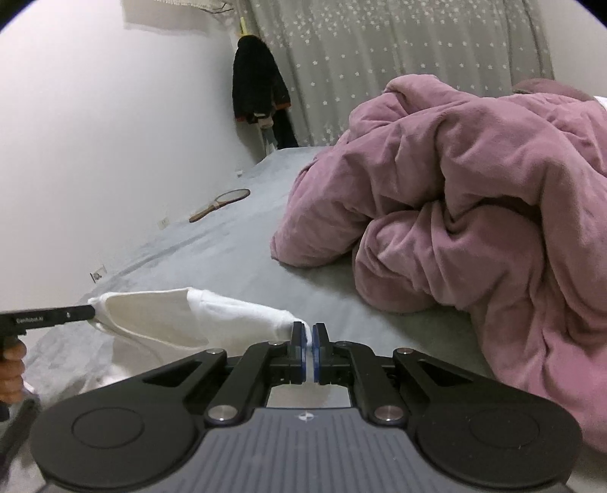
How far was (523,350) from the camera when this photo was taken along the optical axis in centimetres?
16.1

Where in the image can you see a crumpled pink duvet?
(474, 197)

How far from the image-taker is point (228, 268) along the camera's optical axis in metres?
0.503

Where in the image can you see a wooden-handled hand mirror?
(222, 202)

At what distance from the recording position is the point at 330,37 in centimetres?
171.2

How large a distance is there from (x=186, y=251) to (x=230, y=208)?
265 mm

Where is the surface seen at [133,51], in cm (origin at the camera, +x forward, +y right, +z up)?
(111.2, -105.3, 129.8)

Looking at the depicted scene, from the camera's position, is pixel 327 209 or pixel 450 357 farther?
pixel 327 209

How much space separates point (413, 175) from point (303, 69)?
7.433ft

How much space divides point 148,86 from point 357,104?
156.9 centimetres

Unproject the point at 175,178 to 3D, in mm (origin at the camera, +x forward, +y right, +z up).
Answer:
(1613, -831, 538)

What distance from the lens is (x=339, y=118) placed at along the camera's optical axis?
6.896 ft

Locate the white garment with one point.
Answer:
(159, 316)

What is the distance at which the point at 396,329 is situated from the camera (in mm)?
288

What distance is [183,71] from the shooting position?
1.537 metres

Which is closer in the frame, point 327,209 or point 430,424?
point 430,424

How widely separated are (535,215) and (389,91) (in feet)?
1.768

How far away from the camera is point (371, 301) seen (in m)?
0.325

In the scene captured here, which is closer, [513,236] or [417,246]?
[513,236]

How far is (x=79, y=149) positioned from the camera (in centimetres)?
96.9
